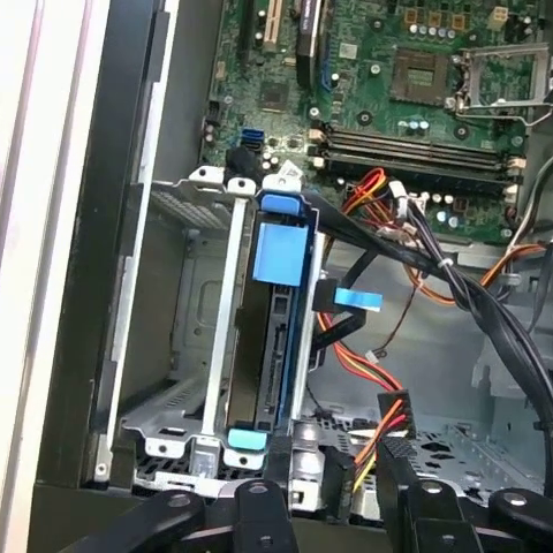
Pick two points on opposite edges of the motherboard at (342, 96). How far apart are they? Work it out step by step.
Real size ~ 24.2 cm
Edges: (213, 78), (527, 124)
Size in pixels = sqrt((527 - 213)**2 + (124 - 78)**2) = 317 px
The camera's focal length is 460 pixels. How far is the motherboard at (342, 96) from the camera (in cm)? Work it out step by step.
Distance from the camera = focal length * real size / size in pixels = 460 * 24.2 / 317 = 35.1 cm
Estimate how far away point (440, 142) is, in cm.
34.8
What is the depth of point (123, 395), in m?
0.244
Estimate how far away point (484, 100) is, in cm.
34.9
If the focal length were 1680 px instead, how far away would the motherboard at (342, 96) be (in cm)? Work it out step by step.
Distance from the camera = focal length * real size / size in pixels = 1680 * 24.2 / 317 = 128.3 cm
